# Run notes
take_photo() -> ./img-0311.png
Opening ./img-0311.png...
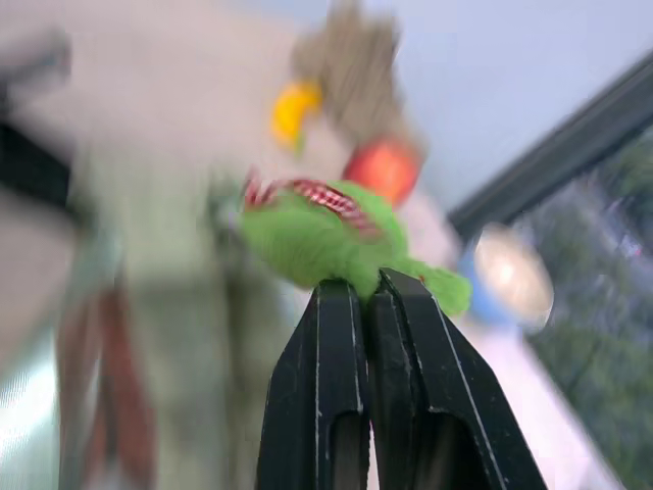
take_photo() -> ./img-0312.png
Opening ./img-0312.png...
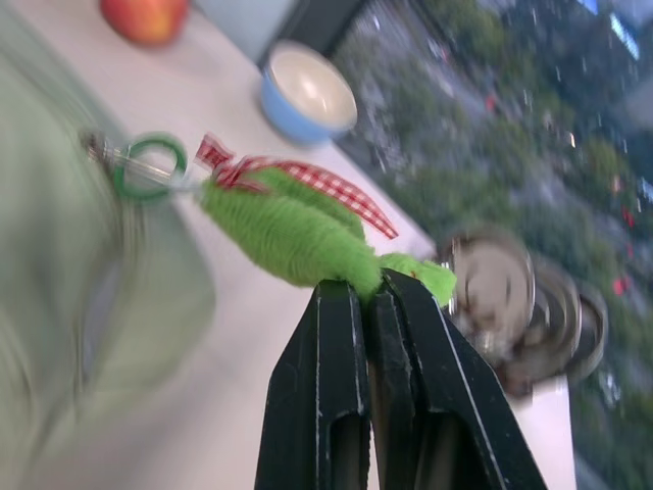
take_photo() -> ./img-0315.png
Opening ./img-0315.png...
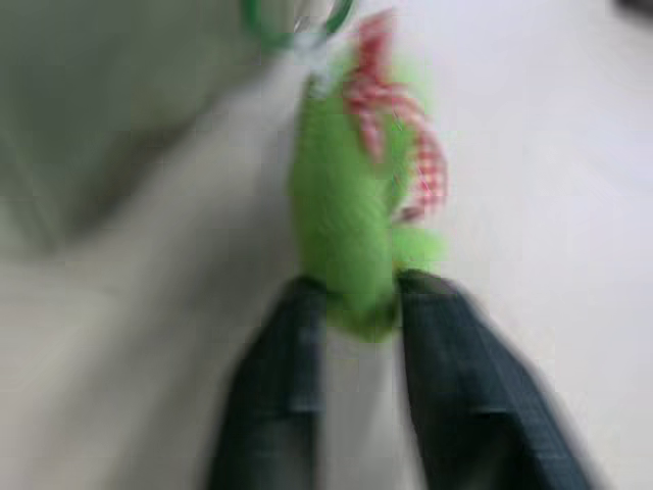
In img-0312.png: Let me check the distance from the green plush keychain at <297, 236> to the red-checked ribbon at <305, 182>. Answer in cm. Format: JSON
{"estimate_cm": 3.1}

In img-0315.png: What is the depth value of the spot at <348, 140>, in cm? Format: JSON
{"estimate_cm": 9.3}

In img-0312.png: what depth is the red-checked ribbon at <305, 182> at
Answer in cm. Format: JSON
{"estimate_cm": 12.6}

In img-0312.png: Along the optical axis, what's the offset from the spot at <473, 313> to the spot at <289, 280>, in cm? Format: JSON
{"estimate_cm": -32.4}

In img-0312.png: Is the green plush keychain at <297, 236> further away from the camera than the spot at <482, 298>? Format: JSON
{"estimate": false}

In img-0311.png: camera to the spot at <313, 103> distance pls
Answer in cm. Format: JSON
{"estimate_cm": 52.3}

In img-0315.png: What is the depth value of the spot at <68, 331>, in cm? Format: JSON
{"estimate_cm": 10.1}

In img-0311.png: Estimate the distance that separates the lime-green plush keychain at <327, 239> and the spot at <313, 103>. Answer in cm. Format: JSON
{"estimate_cm": 46.3}

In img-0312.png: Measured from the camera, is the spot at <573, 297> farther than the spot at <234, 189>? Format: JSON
{"estimate": true}

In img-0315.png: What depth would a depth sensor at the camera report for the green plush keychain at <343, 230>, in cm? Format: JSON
{"estimate_cm": 8.8}

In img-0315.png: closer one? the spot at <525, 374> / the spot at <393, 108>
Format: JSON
{"estimate": "spot at <525, 374>"}

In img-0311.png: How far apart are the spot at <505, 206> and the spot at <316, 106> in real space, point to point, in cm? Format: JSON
{"estimate_cm": 37.0}

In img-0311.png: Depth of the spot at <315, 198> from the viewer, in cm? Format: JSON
{"estimate_cm": 11.8}

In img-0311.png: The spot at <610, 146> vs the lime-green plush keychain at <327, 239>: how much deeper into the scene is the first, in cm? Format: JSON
{"estimate_cm": 49.5}

